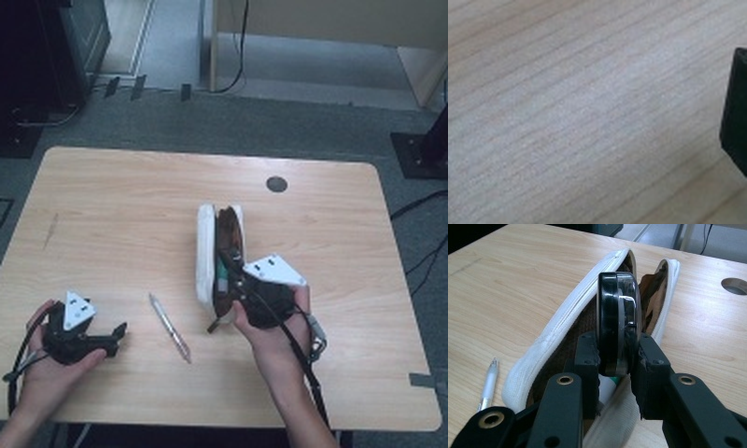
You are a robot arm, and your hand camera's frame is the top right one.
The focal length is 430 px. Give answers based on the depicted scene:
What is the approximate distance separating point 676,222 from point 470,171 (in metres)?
0.050

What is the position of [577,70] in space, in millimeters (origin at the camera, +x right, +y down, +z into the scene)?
(-6, -11, 120)

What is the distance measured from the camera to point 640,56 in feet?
0.407

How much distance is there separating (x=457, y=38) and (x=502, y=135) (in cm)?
3.3

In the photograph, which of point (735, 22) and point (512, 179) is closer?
point (512, 179)

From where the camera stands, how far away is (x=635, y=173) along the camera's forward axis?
11.1 centimetres

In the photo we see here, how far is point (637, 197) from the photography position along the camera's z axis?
0.108 metres

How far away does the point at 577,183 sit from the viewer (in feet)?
0.353

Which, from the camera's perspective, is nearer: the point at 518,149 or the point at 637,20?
the point at 518,149

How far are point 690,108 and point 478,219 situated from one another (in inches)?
2.39

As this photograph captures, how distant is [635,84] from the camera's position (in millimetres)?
120

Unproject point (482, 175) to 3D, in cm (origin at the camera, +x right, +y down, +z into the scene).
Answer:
(-2.8, 1.6, 10.5)

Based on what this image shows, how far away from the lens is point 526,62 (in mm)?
118

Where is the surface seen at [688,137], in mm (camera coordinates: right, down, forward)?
(22, 6, 116)

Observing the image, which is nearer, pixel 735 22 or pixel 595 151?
pixel 595 151

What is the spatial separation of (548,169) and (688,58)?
0.050 m

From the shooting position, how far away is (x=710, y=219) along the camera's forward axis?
0.357 ft

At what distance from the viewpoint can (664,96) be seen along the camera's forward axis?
0.120 m

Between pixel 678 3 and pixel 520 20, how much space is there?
4.8 centimetres

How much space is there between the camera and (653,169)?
0.112m

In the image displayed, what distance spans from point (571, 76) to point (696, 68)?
1.34 inches
